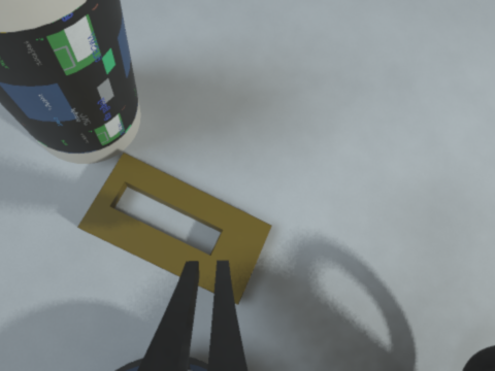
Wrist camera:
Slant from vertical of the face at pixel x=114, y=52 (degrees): 0°
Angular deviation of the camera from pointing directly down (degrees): 19°
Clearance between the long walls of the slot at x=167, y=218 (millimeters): 14 mm
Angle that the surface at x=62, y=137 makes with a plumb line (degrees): 0°
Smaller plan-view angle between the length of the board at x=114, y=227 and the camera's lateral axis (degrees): 24°
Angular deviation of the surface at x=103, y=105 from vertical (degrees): 0°
